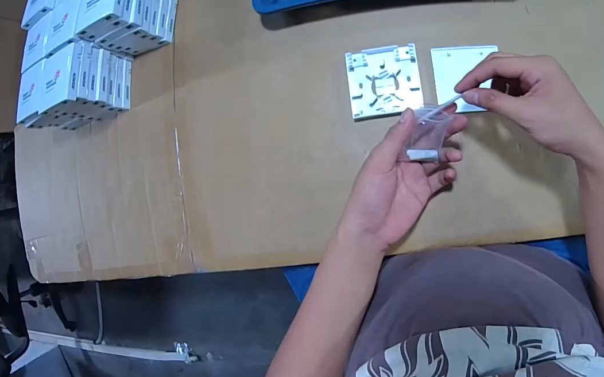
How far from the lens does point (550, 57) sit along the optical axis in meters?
0.239

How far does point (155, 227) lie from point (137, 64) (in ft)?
0.903

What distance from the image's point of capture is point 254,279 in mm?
1318

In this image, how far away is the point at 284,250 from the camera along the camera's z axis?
1.566ft

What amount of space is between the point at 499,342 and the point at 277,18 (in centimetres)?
47.0

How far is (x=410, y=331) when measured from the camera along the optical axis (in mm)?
301

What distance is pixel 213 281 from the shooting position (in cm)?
137.2

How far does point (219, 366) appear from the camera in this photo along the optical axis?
1.396m

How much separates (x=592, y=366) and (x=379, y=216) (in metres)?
0.248

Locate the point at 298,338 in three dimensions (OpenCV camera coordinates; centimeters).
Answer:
(-0.9, 16.4, 37.0)

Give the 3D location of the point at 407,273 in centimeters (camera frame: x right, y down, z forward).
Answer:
(11.7, 9.4, 37.4)

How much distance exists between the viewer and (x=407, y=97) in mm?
411

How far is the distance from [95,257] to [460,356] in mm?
636

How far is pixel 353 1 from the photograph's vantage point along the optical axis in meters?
0.431

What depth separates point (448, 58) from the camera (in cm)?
39.3

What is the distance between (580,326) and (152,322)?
5.497 feet

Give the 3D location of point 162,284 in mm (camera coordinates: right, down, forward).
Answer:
(-645, 399, 1464)
